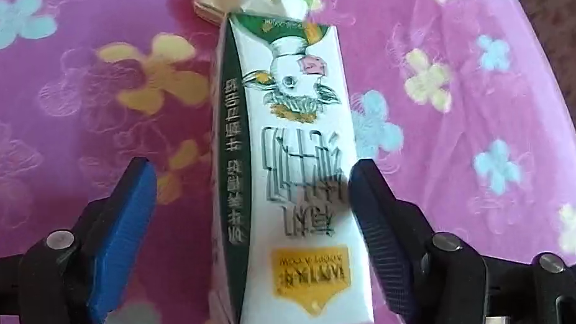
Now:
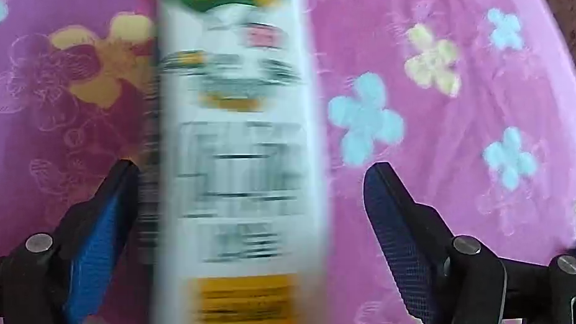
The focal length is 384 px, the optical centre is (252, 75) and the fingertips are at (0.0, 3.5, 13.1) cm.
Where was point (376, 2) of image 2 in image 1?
[379, 30]
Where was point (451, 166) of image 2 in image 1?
[445, 172]
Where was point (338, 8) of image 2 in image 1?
[347, 35]
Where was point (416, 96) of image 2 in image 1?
[414, 111]
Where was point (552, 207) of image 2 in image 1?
[537, 211]
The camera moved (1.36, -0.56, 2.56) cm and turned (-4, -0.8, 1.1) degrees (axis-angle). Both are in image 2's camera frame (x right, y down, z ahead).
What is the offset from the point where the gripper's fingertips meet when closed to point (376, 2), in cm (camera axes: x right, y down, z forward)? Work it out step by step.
Same point in image 1: (379, 30)
Lens distortion: small
Corrected for the turn = (379, 30) rotated by (4, 0.8, -1.1) degrees = (385, 0)
Parallax in x = 385 - 376 = 9 px, too small to triangulate
Depth: about 18.8 cm
Right of the camera: about 6.4 cm
Down from the camera: about -3.7 cm
Offset = (right, down, depth) - fingertips = (6.4, -3.7, 18.8) - (0.0, 3.5, 13.1) = (6.4, -7.2, 5.7) cm
Would the fingertips close on that exact spot? no
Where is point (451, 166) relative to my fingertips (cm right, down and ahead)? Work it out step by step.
Same point in image 1: (445, 172)
Lens distortion: large, but it mostly cancels out here
Corrected for the turn = (445, 172) rotated by (4, 0.8, -1.1) degrees = (450, 141)
Parallax in y = 141 - 166 = -25 px
Pixels from centre = 141 - 75 = 66 px
Depth = (focal length * move down - pixels from centre * move ahead) / parallax = (384 * (-0.56) - 66 * 2.56) / (-25) = (-215.04 - 168.96) / (-25) = -384 / (-25) = 15.4 cm
Right of the camera: about 9.0 cm
Down from the camera: about 4.1 cm
Offset = (right, down, depth) - fingertips = (9.0, 4.1, 15.4) - (0.0, 3.5, 13.1) = (9.0, 0.6, 2.3) cm
Would the fingertips close on that exact spot? no
